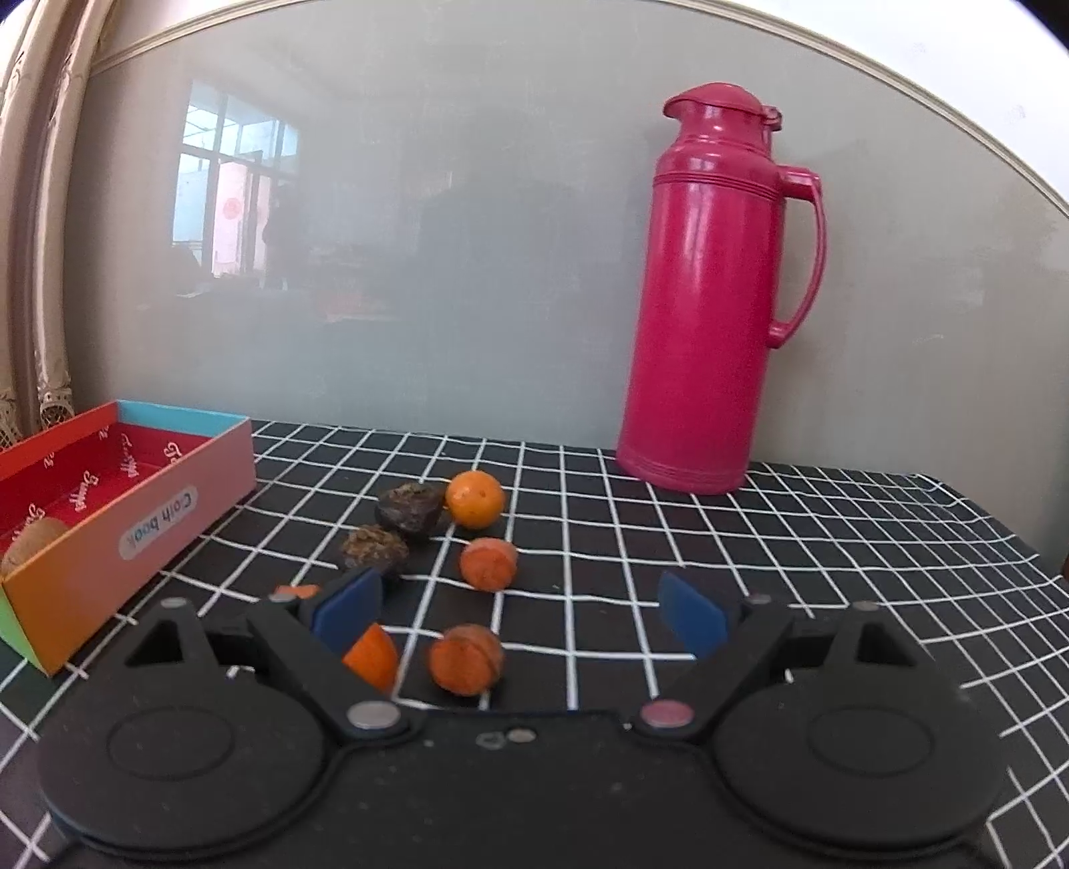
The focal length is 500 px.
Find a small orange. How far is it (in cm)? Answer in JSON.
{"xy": [473, 496], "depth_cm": 31.9}
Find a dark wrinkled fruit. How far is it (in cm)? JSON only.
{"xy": [409, 508], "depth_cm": 30.6}
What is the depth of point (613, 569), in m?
0.303
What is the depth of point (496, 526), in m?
0.343
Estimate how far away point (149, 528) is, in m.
0.221
